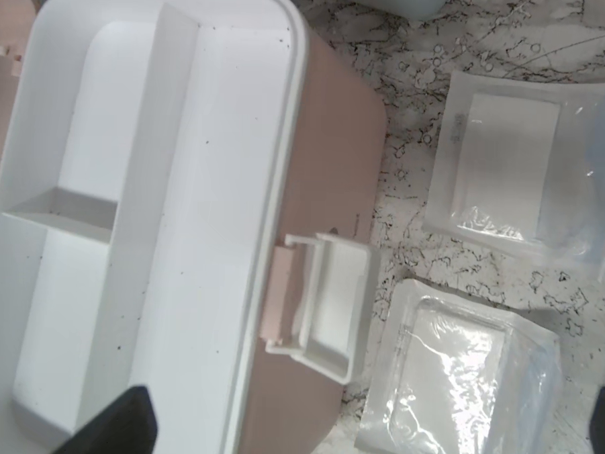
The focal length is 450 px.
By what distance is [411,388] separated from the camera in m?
0.28

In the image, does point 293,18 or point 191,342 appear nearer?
point 293,18

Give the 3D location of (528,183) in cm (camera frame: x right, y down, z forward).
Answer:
(13.2, -2.3, 24.6)

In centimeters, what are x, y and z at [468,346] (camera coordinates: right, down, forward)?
(9.8, 6.5, 26.2)

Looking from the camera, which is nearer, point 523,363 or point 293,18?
point 293,18

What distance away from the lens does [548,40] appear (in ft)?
0.79

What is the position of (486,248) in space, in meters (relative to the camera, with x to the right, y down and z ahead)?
(0.110, 0.011, 0.258)

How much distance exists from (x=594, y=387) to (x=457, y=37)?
20.5 centimetres

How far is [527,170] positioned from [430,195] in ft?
0.20

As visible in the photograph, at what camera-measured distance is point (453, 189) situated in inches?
10.52

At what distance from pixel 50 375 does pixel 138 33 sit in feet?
0.53

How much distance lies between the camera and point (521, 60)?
0.25 m

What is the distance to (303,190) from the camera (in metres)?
0.19

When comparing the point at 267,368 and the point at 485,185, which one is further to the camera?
the point at 485,185

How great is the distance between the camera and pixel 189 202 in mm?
223

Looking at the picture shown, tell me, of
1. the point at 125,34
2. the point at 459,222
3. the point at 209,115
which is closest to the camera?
the point at 209,115

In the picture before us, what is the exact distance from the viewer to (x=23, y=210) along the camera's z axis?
0.840 feet

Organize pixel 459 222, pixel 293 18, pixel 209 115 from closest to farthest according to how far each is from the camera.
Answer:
1. pixel 293 18
2. pixel 209 115
3. pixel 459 222

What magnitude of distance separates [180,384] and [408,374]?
5.20 inches

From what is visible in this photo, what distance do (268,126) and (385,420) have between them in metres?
0.18

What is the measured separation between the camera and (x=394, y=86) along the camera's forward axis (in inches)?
11.31

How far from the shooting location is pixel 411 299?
27.9 cm

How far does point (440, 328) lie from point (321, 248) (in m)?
0.13
